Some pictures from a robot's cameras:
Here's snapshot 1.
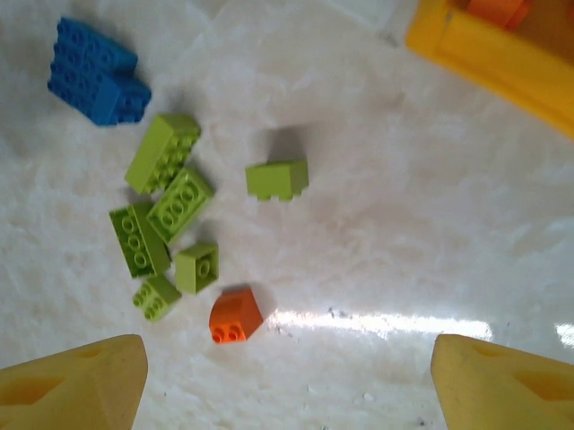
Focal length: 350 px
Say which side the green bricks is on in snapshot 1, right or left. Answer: left
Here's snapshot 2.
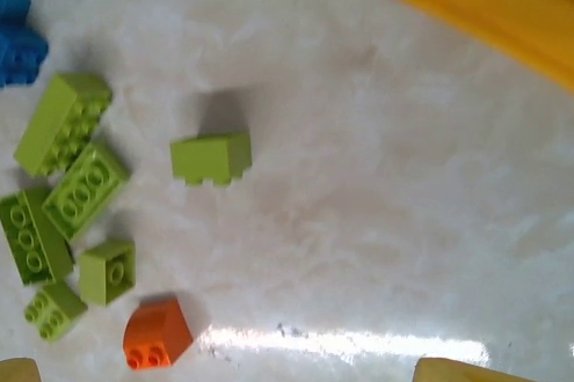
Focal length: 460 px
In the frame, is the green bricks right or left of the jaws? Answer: left
